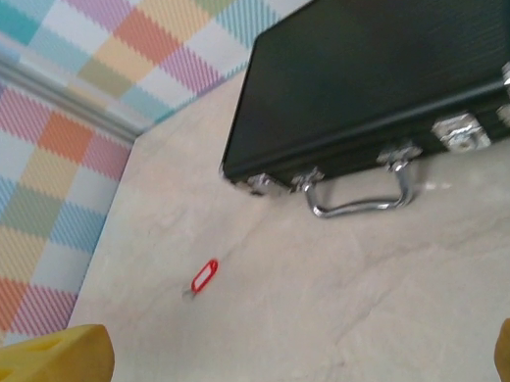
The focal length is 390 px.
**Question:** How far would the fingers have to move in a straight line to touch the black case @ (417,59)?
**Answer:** approx. 242 millimetres

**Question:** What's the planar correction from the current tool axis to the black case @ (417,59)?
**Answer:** 84 millimetres right, then 41 millimetres up

